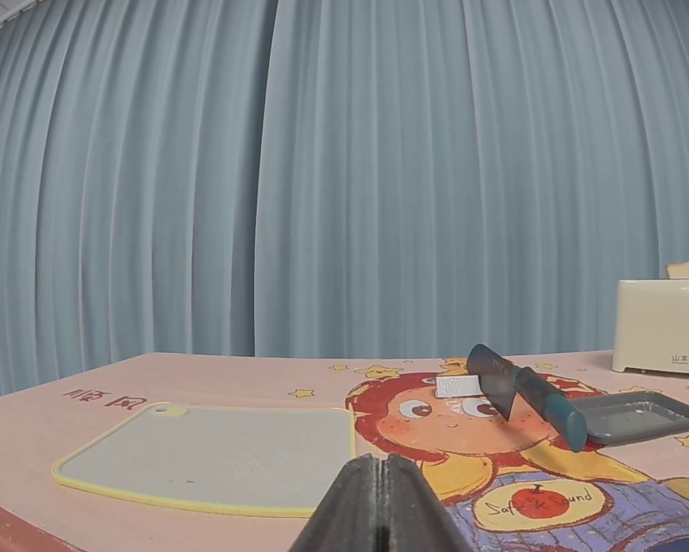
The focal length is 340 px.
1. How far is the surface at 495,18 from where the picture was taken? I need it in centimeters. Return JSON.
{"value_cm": 116}
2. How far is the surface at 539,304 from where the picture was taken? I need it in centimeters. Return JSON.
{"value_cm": 107}
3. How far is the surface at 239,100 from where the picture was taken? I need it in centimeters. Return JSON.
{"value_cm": 121}
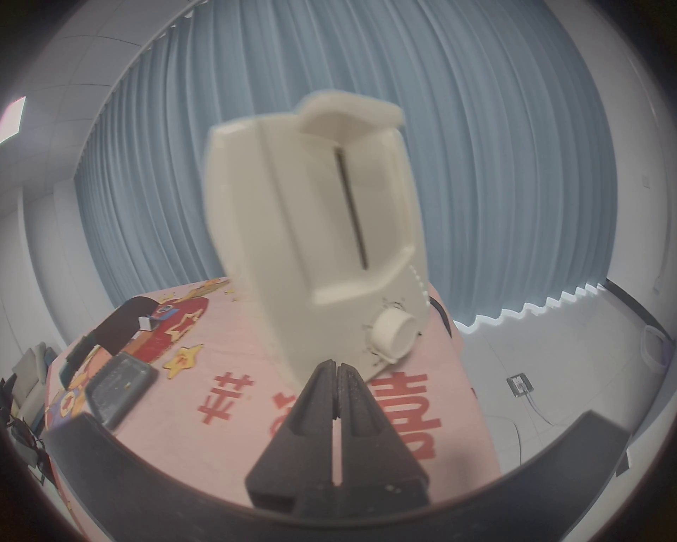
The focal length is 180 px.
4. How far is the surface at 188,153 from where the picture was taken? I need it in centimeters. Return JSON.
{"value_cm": 78}
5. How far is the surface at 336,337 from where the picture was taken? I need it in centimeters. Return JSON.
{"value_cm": 9}
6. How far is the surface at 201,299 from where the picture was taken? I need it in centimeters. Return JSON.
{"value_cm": 34}
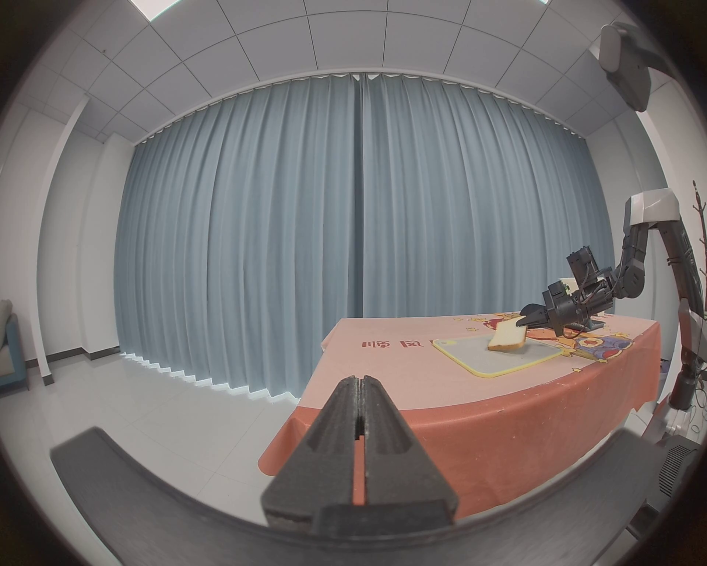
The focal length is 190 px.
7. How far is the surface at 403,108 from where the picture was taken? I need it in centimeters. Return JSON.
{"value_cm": 122}
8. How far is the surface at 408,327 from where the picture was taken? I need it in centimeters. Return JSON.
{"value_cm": 58}
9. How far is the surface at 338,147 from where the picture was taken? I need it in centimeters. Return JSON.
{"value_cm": 123}
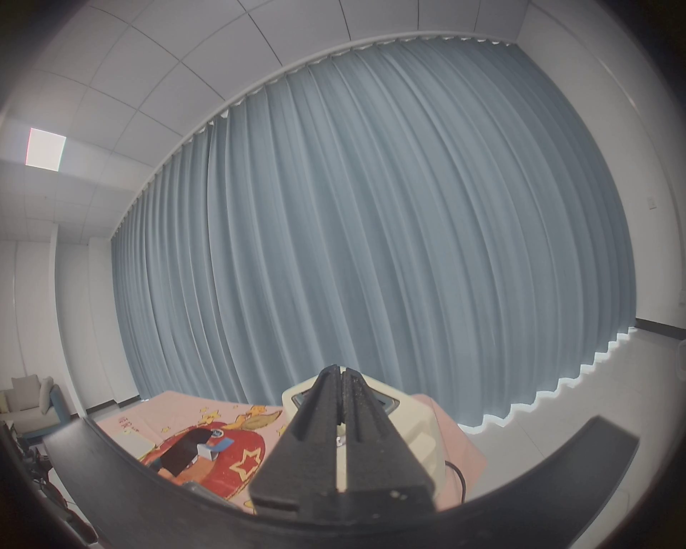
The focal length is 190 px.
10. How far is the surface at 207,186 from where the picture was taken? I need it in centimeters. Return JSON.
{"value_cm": 115}
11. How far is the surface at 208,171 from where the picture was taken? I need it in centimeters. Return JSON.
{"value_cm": 113}
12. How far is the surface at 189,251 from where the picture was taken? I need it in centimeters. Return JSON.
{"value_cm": 120}
